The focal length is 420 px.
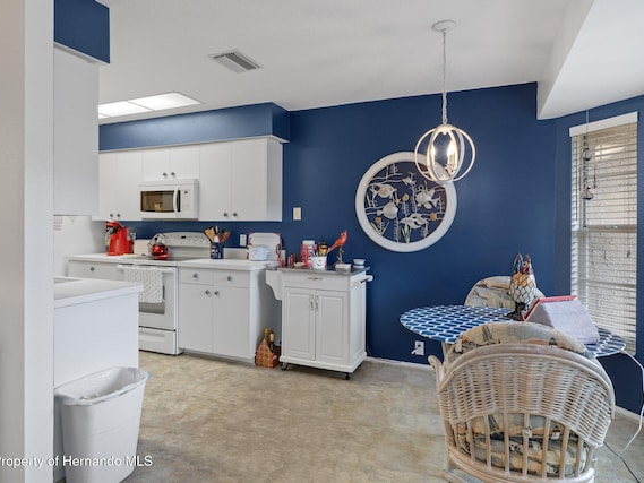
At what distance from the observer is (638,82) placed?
2.57 metres

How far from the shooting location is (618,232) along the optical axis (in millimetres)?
2971

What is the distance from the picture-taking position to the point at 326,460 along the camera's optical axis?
228cm

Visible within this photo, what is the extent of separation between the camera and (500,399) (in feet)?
4.69

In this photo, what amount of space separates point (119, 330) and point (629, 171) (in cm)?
338

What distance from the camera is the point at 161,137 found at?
4374 millimetres

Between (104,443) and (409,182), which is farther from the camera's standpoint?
(409,182)

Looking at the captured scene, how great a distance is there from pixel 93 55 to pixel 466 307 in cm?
262

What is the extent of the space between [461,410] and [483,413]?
90 millimetres

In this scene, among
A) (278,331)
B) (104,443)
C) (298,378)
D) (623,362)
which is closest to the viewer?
(104,443)

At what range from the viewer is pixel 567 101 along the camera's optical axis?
295 cm

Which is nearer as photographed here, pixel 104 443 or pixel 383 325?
pixel 104 443

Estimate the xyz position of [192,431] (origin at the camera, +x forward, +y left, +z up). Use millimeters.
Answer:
(2551, 792, -1165)

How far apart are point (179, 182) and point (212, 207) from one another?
451 millimetres

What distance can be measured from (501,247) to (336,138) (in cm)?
176

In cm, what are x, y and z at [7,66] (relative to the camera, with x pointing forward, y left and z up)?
(166, 127, 71)

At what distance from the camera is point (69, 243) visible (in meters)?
4.67

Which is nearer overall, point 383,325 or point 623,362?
point 623,362

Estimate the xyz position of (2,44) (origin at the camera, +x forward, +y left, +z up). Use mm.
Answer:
(1671, 1301, 803)

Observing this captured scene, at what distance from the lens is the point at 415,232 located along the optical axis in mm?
3727

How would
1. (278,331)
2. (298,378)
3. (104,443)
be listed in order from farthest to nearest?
(278,331) > (298,378) > (104,443)

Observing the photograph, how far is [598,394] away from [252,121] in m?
3.38

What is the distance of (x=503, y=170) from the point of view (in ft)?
11.5
